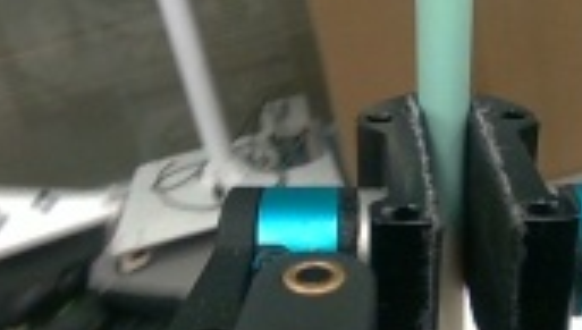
<question>Taking 5.4 m as the threshold, is the spot at pixel (56, 90) beyond it from the camera? Yes or no?</question>
<answer>no</answer>
<question>Camera distance of the spot at pixel (188, 18)?</question>
<answer>~2.12 m</answer>
<question>How far does the spot at pixel (42, 158) lie from the point of view of this shot?</question>
<answer>~2.77 m</answer>
<question>Compute the depth of the spot at pixel (28, 175) in camera coordinates.</question>
<answer>~2.79 m</answer>
<question>If you measured from the camera, how much farther would the spot at pixel (256, 49) be than the spot at pixel (209, 199)?</question>
<answer>~0.38 m</answer>
